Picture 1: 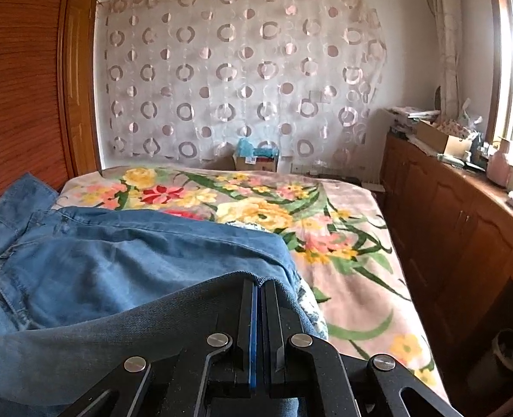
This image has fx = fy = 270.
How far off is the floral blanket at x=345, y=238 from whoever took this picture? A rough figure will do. It's about 0.9 m away.
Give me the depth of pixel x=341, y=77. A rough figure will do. Estimated at 1.7 m.
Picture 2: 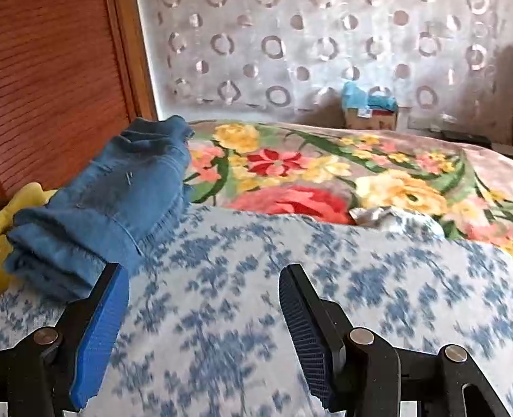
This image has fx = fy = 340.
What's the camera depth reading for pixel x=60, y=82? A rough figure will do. 0.9 m from the camera.
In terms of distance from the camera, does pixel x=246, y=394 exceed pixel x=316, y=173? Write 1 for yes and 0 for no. 0
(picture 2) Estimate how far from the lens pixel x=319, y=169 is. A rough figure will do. Maybe 1.2 m.
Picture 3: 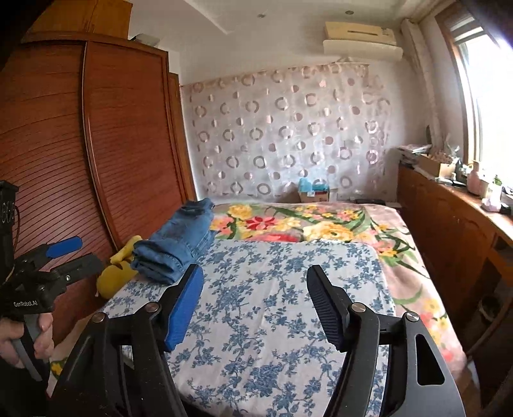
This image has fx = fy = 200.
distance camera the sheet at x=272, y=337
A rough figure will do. I'd say 0.3 m.
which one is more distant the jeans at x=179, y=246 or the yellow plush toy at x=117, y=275 The yellow plush toy is deeper.
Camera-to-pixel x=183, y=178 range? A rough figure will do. It's 1.4 m away.
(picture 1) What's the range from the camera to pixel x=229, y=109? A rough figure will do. 2.0 m or so.
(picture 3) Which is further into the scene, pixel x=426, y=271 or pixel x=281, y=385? Pixel x=426, y=271 is more distant.
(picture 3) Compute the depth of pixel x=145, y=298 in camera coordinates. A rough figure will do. I'd estimate 0.4 m.
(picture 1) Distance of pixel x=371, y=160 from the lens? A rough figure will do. 2.0 m or so.
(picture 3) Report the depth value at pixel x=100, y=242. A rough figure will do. Pixel x=100, y=242 sits about 0.7 m away.
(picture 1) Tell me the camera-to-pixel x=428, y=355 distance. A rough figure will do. Approximately 0.4 m.
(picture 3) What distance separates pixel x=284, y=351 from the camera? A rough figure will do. I'd estimate 0.3 m.
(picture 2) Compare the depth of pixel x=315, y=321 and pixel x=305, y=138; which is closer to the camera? Pixel x=315, y=321 is closer.
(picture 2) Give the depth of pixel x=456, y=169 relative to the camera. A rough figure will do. Maybe 1.1 m.
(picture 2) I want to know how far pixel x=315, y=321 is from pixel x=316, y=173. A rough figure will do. About 1.1 m.
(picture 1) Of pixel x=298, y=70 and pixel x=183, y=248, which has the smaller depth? Should be pixel x=183, y=248.
